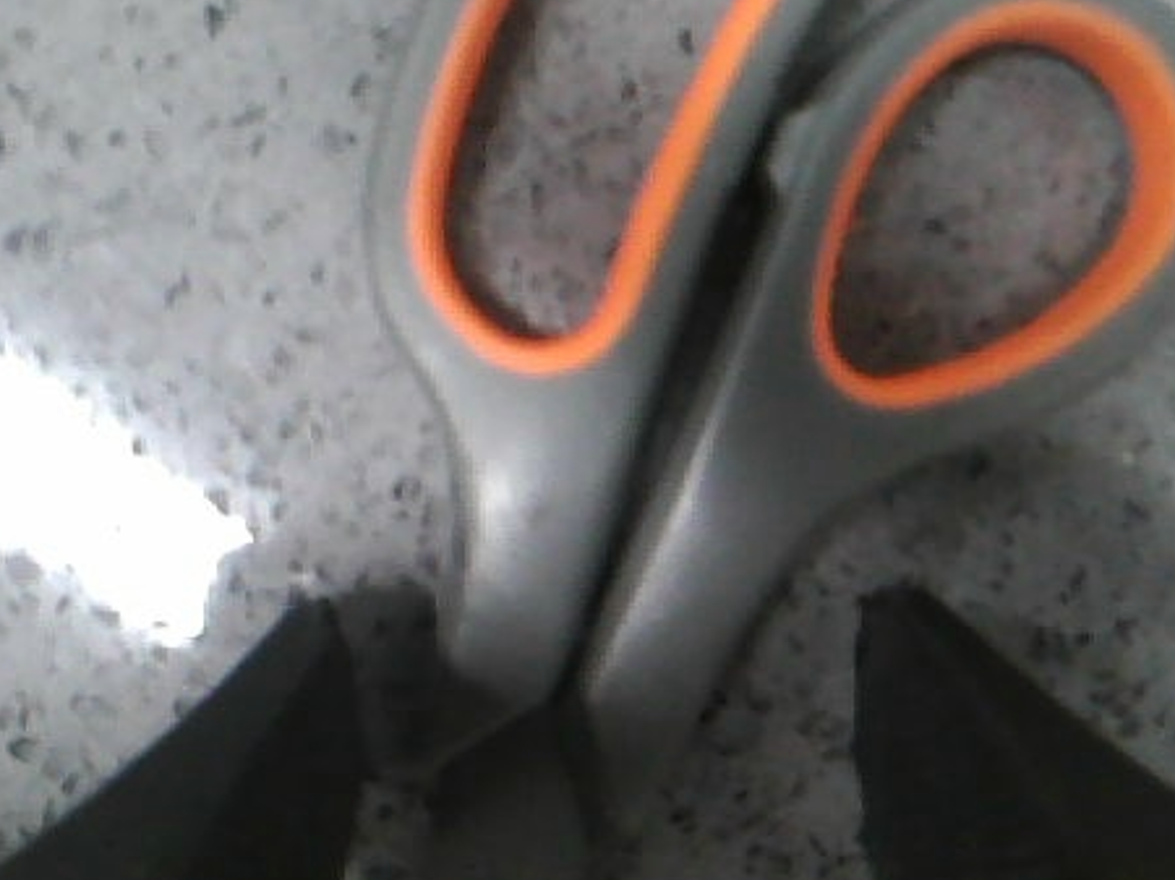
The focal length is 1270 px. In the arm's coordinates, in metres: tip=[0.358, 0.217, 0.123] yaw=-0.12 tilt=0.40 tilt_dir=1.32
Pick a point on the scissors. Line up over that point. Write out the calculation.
Scissors: pixel (627, 557)
Spot straight below the gripper: (615, 686)
Offset right in the picture ≈ 0.002 m
Offset up in the picture ≈ 0.012 m
Picture right, in the arm's axes = (cos(yaw), sin(yaw)) = (cos(-0.12), sin(-0.12)) = (0.993, -0.120)
Picture up, in the arm's axes = (-sin(yaw), cos(yaw)) = (0.120, 0.993)
Move = offset right × picture right + offset up × picture up = 0.002 × (0.993, -0.120) + 0.012 × (0.120, 0.993) = (0.003, 0.012) m
Goal = tip + move = (0.358, 0.217) + (0.003, 0.012) = (0.361, 0.229) m
Distance to move = √(0.003² + 0.012²) = 0.012 m
Lined up before moving (within 0.02 m)? 0.012 < 0.02, so yes
